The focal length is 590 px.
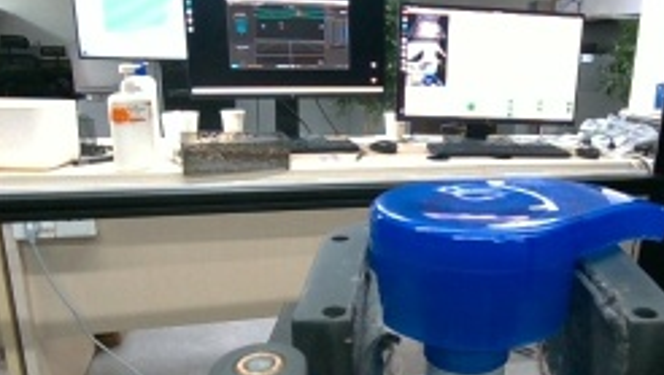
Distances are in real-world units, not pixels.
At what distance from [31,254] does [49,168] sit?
0.698 ft

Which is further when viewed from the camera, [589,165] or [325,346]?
[589,165]

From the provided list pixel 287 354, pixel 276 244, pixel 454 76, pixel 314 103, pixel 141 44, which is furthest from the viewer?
pixel 141 44

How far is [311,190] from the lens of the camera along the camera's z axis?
42.18 inches

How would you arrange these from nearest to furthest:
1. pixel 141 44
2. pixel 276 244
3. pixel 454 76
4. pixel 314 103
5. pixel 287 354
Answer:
pixel 287 354
pixel 276 244
pixel 454 76
pixel 314 103
pixel 141 44

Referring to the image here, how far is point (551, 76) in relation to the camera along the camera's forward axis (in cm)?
187.7

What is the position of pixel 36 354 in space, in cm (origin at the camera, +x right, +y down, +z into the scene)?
(-74.2, 42.8, 156.5)

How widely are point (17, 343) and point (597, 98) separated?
5.13 meters

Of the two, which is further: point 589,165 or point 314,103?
point 314,103

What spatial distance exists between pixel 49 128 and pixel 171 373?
3.046 feet

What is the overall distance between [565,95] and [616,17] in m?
4.26

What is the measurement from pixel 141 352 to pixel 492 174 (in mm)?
1425

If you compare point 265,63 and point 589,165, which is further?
point 265,63

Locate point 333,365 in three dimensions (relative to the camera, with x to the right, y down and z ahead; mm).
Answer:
(0, 23, 75)

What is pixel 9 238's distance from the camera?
4.789ft

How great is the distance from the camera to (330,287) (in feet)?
0.28

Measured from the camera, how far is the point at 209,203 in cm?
102.8

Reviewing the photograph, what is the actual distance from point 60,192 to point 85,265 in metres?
0.61

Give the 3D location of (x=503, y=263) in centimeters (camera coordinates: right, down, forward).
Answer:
(2.4, 1.1, 8.0)

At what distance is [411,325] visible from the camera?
0.285ft

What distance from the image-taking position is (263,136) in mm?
1607

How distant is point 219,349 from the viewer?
2.17 meters

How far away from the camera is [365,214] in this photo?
1.65 meters
